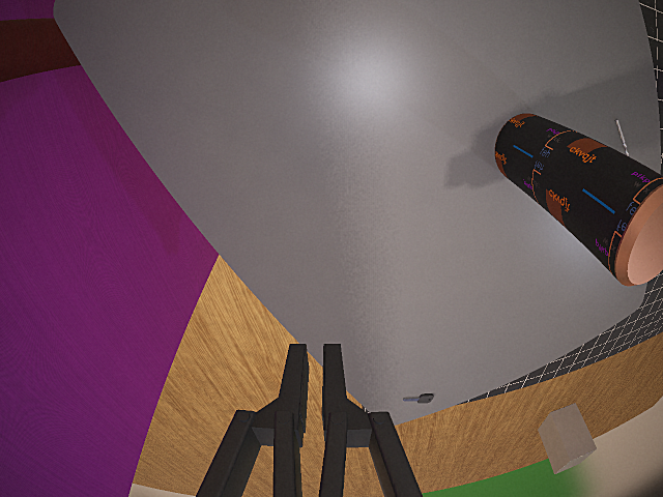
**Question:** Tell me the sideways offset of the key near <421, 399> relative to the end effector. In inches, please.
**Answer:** right by 4.7

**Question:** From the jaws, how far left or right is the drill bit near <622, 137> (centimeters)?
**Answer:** right by 25.5

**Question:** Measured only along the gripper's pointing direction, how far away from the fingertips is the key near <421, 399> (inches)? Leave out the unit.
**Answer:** 4.3

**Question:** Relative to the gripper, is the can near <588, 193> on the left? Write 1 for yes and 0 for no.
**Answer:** 0

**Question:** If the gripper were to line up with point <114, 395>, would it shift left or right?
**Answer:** left

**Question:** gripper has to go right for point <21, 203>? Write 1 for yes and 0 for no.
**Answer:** 0

